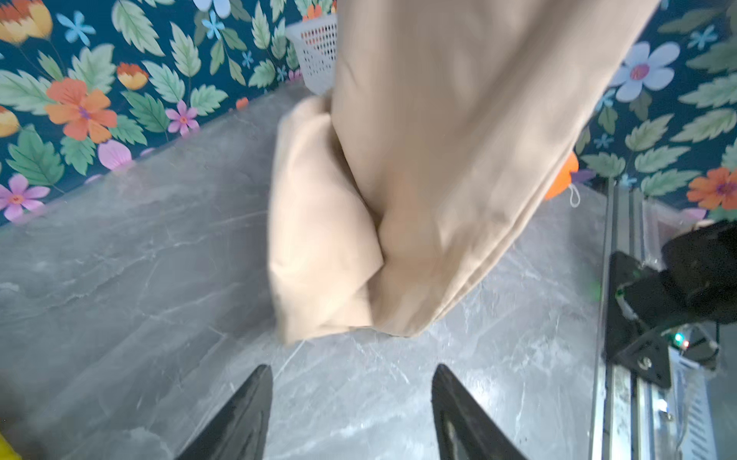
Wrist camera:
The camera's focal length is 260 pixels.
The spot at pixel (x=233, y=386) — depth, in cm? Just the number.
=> 27.2
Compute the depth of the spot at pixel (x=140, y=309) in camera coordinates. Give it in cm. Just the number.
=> 30.1
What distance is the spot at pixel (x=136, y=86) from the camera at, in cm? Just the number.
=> 39.9
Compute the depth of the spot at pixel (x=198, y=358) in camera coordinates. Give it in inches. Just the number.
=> 11.1
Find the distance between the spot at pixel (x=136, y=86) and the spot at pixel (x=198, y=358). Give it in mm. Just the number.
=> 398
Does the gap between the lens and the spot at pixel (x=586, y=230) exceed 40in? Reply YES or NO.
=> NO.
